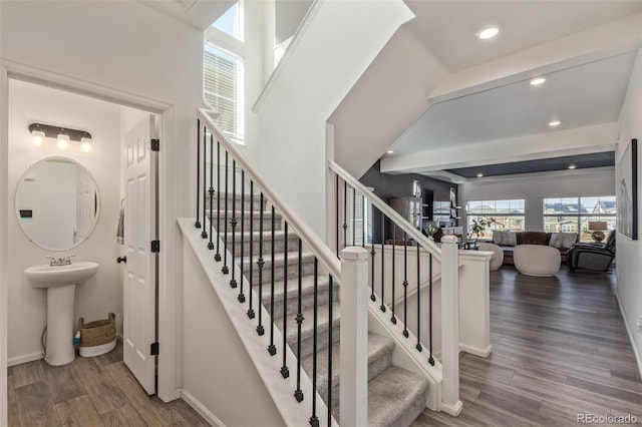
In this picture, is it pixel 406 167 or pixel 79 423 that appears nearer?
pixel 79 423

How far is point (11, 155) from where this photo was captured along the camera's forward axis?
2.83 m

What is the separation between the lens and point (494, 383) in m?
2.44

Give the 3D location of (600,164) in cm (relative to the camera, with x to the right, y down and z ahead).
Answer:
(779, -136, 862)

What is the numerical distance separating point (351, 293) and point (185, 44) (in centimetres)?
226

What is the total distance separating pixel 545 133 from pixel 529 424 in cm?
513

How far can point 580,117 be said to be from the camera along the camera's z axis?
4.59 metres

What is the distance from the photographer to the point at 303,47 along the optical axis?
3.08 metres

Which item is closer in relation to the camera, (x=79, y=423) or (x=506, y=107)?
(x=79, y=423)

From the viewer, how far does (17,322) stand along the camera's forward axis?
2818 mm

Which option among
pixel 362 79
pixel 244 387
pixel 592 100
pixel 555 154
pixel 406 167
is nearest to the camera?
pixel 244 387

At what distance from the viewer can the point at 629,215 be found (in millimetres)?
3072

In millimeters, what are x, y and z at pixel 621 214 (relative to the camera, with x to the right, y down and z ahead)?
(3784, 6, 3891)

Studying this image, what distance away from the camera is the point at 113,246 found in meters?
3.46

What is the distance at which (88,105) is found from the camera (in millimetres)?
3262

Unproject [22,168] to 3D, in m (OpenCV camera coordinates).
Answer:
(-2.82, -0.42, 2.92)

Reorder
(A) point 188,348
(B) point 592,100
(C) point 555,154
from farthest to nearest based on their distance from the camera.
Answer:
(C) point 555,154, (B) point 592,100, (A) point 188,348

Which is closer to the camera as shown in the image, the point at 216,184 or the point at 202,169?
the point at 202,169

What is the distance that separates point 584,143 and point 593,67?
2.45 metres

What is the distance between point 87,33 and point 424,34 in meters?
2.37

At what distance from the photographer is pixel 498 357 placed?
288 cm

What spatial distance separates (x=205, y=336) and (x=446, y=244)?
5.70ft

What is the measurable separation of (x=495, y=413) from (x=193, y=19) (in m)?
3.52
